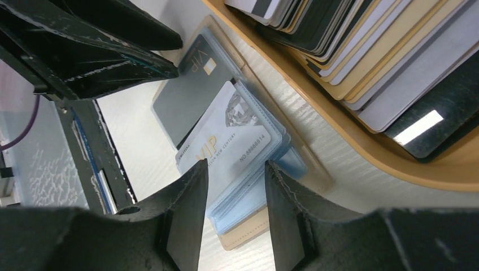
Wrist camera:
Aligning the TCP with the oval wooden tray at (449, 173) requires a shift to the right.
